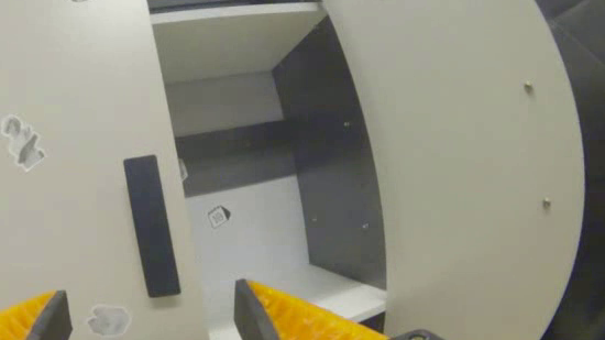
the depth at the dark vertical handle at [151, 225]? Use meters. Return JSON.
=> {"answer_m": 0.318}
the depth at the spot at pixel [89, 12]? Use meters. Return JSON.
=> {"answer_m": 0.316}
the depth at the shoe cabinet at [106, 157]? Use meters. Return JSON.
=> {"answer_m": 0.321}
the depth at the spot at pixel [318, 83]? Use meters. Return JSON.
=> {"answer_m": 0.539}
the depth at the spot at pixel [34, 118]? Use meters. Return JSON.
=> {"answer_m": 0.288}
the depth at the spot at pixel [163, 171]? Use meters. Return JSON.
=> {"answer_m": 0.342}
